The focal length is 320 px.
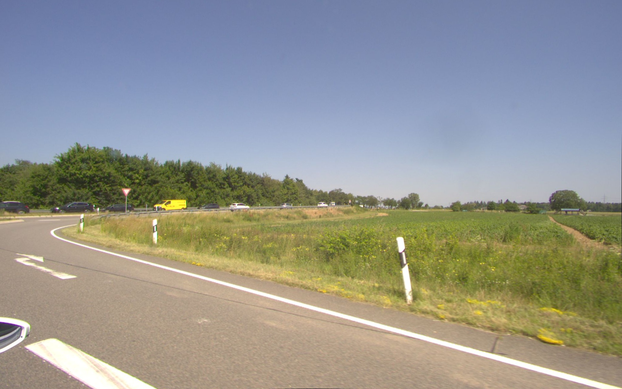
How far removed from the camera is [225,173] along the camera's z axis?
74.5 meters

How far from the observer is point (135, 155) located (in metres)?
57.7

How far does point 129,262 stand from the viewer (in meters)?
8.36

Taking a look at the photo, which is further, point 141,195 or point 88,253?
point 141,195

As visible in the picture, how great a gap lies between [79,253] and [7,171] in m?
79.1

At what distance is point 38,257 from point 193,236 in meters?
6.86

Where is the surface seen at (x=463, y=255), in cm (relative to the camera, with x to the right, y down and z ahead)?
(423, 146, 885)

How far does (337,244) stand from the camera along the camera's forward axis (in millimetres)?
10105

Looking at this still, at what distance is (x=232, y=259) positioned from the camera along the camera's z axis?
967 centimetres

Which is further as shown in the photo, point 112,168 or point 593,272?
point 112,168

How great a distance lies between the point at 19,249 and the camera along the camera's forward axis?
1035cm

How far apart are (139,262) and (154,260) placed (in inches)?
16.0

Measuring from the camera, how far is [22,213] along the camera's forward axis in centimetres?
3288

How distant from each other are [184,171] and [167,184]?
8180 millimetres

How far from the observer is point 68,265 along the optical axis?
25.2 ft

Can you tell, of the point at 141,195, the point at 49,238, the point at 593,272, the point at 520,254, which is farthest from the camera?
the point at 141,195

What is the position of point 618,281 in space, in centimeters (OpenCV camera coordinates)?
(611, 154, 632)

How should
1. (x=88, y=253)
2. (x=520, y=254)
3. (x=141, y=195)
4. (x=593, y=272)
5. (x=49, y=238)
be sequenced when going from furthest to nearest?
(x=141, y=195)
(x=49, y=238)
(x=88, y=253)
(x=520, y=254)
(x=593, y=272)

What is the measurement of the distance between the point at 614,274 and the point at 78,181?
61.9 metres

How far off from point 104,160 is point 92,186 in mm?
4417

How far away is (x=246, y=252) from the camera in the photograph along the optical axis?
1016 centimetres

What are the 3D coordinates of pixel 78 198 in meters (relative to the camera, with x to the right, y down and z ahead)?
(-34.86, -0.23, 47.59)

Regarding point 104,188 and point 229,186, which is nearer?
point 104,188
